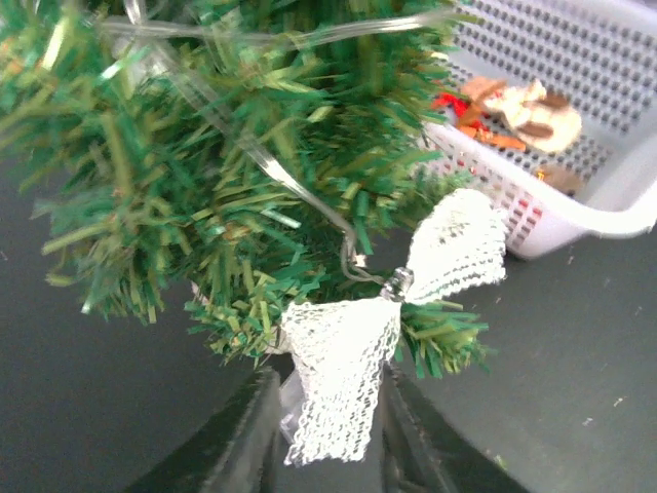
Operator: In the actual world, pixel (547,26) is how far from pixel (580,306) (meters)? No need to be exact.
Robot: Going straight from pixel (547,26) to pixel (580,306) covers 0.29 meters.
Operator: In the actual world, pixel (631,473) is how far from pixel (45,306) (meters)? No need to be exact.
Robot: Going straight from pixel (631,473) to pixel (45,306) covers 0.43 meters.
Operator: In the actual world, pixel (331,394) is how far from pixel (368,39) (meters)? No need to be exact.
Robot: Going straight from pixel (331,394) to pixel (368,39) covers 0.11 meters.
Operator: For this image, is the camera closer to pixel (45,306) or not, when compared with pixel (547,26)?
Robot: yep
